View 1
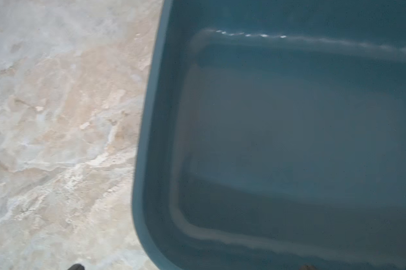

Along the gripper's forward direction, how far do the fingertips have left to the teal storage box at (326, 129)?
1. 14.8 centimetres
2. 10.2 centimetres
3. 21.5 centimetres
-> 1.
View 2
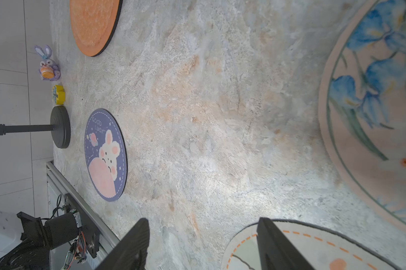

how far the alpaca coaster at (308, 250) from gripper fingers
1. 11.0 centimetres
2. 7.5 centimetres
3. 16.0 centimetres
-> 1.
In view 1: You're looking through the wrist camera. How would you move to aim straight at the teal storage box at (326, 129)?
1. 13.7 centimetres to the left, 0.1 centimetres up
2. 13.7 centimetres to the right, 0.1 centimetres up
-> 2.
